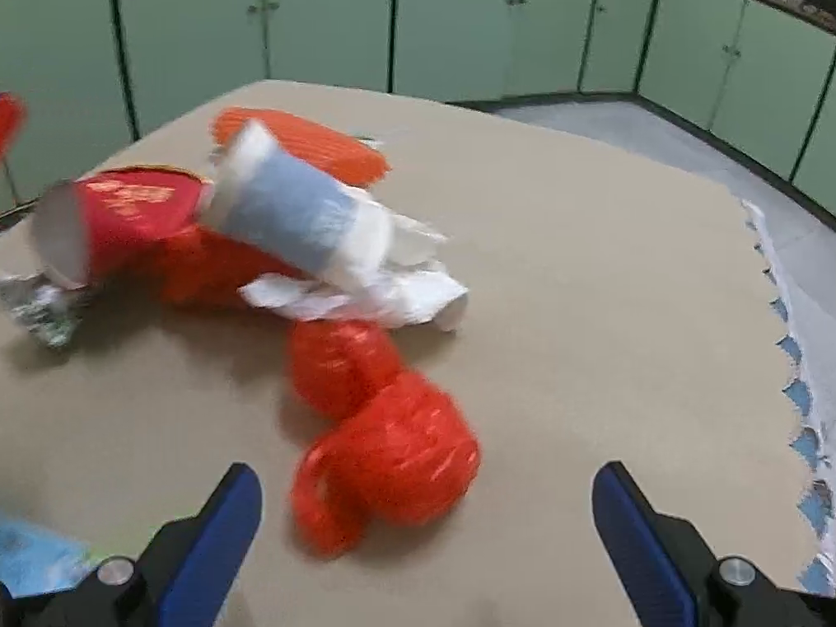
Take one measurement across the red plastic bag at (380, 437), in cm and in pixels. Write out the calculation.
Actual size ≈ 5.2 cm
Edges: (320, 438), (474, 437)
Apparent size = sqrt((474 - 320)^2 + (438 - 437)^2) = 154 px
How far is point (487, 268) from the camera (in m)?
0.279
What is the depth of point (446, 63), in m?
1.609
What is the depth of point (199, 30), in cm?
113.3
